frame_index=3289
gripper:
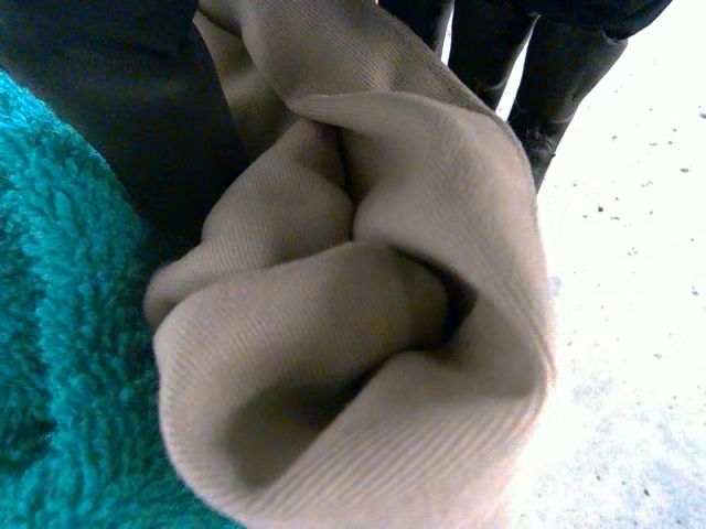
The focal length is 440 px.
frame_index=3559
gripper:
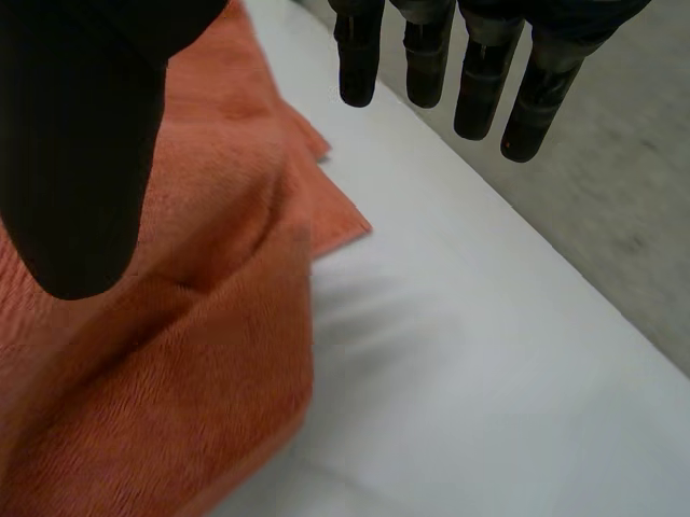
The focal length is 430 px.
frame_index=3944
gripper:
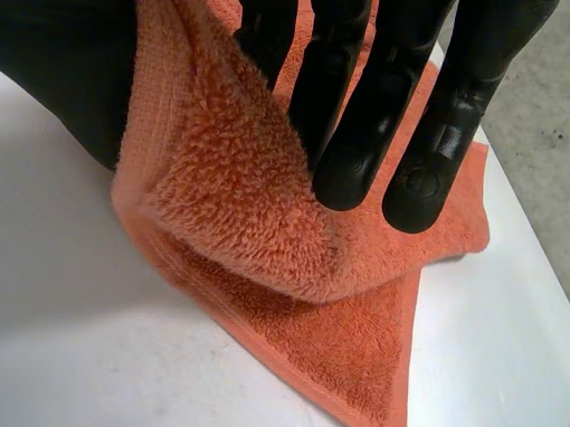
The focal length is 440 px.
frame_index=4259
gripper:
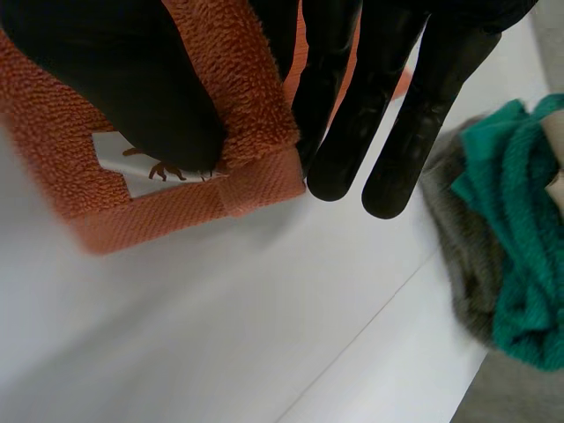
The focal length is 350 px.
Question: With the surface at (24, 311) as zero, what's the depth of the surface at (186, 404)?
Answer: Estimated 3.3 centimeters.

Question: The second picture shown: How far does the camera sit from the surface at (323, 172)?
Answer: Roughly 39.3 centimeters from the viewpoint.

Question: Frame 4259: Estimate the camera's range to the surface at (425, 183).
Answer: Maybe 28.7 centimeters.

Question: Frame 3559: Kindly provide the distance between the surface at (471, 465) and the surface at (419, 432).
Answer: I get 3.6 centimeters.

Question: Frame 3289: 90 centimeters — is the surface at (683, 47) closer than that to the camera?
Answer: Yes

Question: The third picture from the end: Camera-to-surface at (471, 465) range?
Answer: 24.2 centimeters or so.

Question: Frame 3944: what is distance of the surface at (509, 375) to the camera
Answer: Depth: 31.9 centimeters.

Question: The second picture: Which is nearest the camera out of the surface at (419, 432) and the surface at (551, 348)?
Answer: The nearer one is the surface at (419, 432).

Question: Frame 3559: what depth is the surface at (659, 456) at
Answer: Roughly 34.9 centimeters from the viewpoint.

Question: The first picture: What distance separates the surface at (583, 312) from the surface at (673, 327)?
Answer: They're about 9.8 centimeters apart.

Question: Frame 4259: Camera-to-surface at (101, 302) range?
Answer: Depth: 15.7 centimeters.

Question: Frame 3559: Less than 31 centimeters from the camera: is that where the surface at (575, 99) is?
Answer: No

